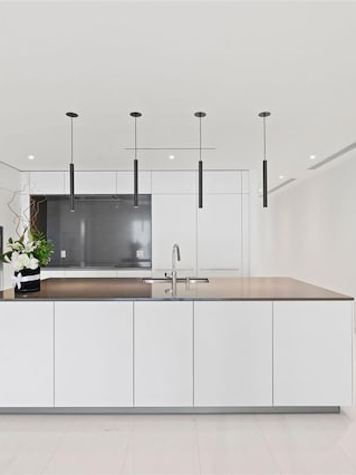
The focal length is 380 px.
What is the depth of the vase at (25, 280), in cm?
302.0
